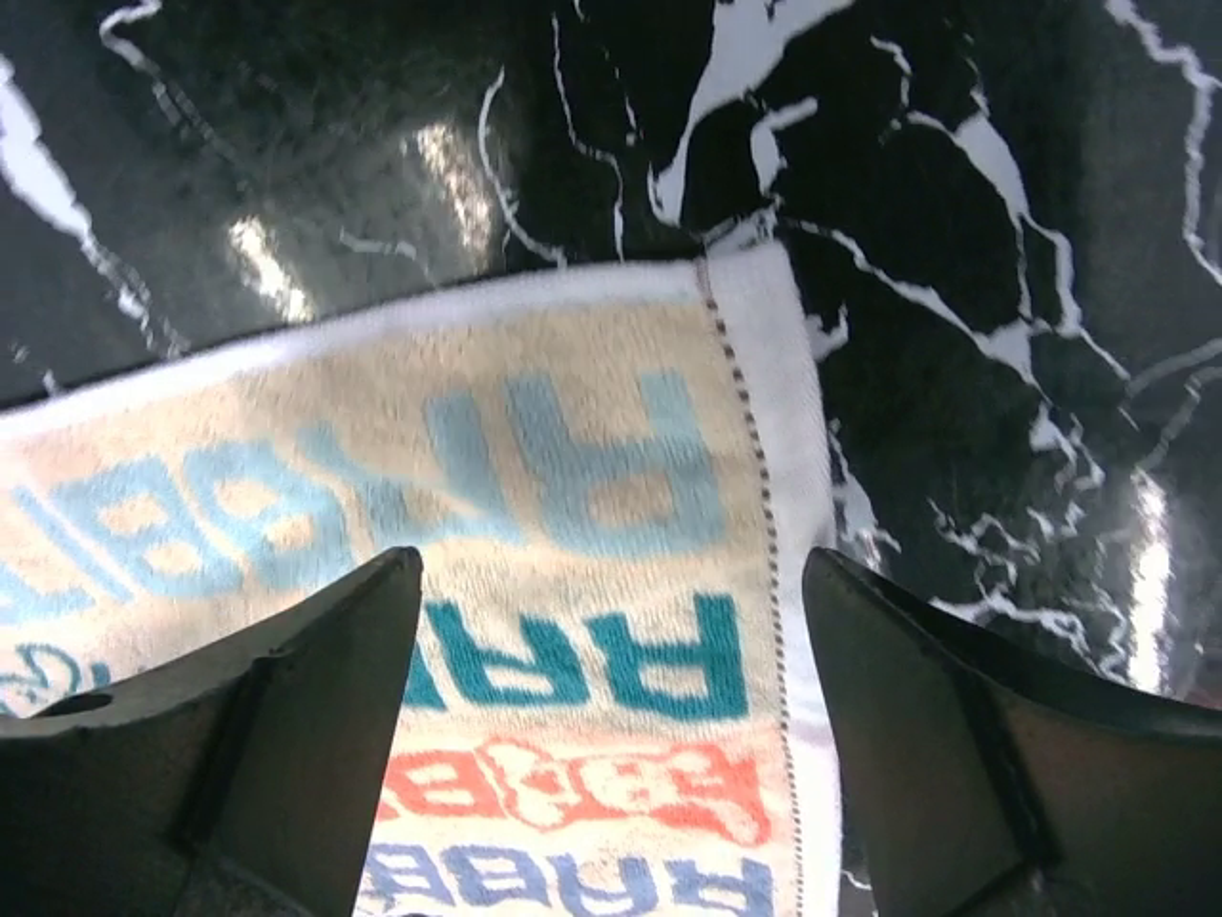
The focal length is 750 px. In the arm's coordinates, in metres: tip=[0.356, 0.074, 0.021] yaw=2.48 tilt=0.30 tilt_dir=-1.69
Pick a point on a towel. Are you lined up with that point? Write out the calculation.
Towel: pixel (592, 444)
Going straight down, the gripper lands at: (617, 530)
Error right in the picture ≈ -0.005 m
Error up in the picture ≈ 0.021 m
Picture right, in the arm's axes = (cos(yaw), sin(yaw)) = (cos(2.48), sin(2.48)) = (-0.789, 0.614)
Picture up, in the arm's axes = (-sin(yaw), cos(yaw)) = (-0.614, -0.789)
Move = error right × picture right + error up × picture up = -0.005 × (-0.789, 0.614) + 0.021 × (-0.614, -0.789) = (-0.009, -0.020) m
Target = tip + move = (0.356, 0.074) + (-0.009, -0.020) = (0.347, 0.054) m
Distance to move = √((-0.009)² + (-0.020)²) = 0.022 m
Lined up (within 0.02 m)? 0.022 ≥ 0.02, so no
